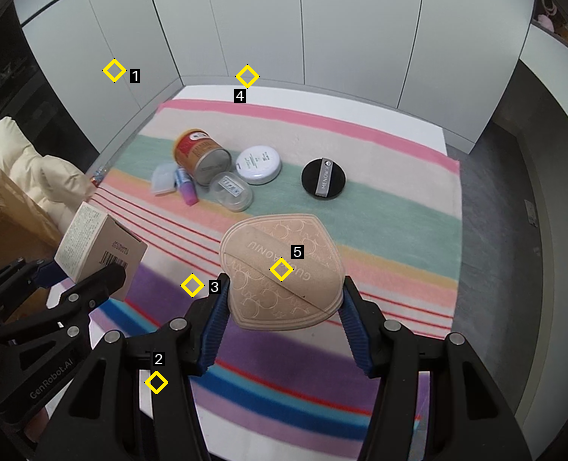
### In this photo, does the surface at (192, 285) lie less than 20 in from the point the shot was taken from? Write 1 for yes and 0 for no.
1

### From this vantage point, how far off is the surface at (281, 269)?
4.3 in

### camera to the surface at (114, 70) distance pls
30.0 in

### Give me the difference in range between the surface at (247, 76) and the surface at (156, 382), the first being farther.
40.2 in

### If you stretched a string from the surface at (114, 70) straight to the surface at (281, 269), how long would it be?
55.6 in

